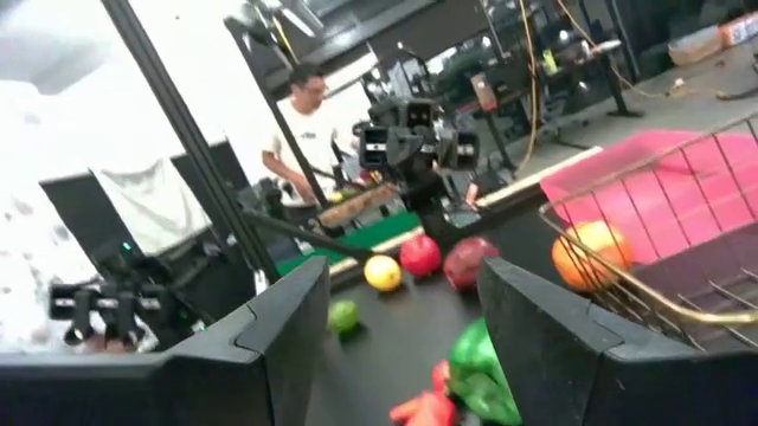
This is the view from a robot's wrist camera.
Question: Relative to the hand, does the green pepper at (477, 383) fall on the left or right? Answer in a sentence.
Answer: To center on the green pepper at (477, 383), the arm must translate right.

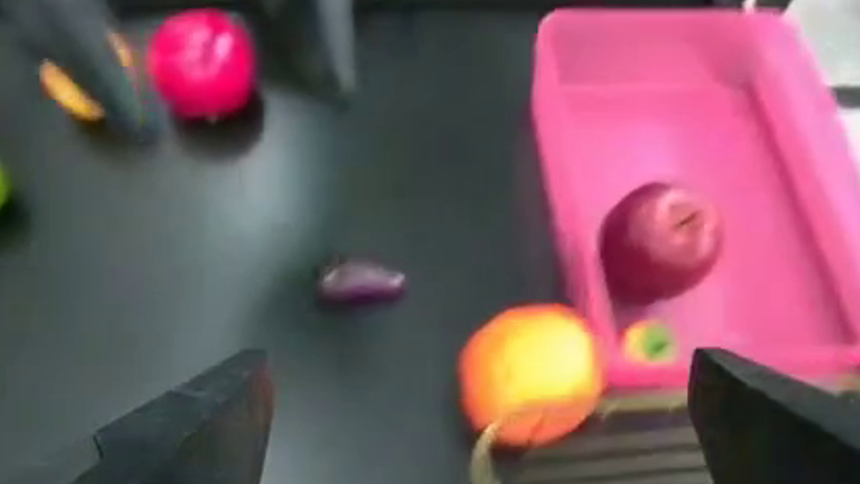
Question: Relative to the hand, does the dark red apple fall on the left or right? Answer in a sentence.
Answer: To center on the dark red apple, the arm must translate right.

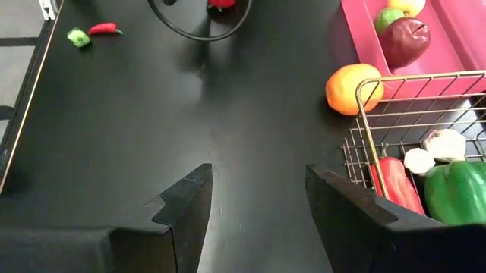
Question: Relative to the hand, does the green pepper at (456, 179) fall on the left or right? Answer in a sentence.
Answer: To center on the green pepper at (456, 179), the arm must translate right.

